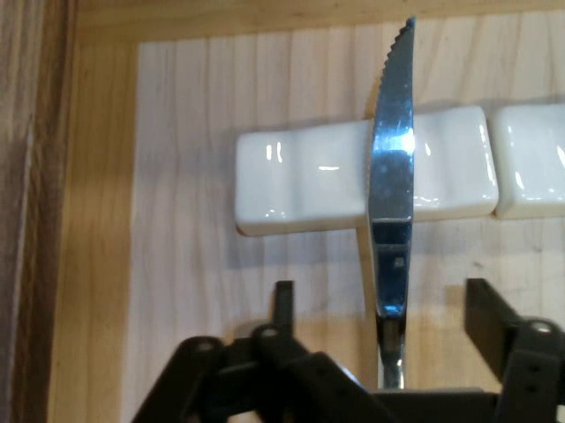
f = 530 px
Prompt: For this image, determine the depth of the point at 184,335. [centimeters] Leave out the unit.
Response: 25.5

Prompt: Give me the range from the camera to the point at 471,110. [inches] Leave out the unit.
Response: 9.1

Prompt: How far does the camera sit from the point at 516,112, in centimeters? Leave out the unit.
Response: 22.8

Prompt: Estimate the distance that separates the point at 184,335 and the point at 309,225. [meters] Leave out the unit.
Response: 0.082

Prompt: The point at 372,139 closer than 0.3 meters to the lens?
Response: yes

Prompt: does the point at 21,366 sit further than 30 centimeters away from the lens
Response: no

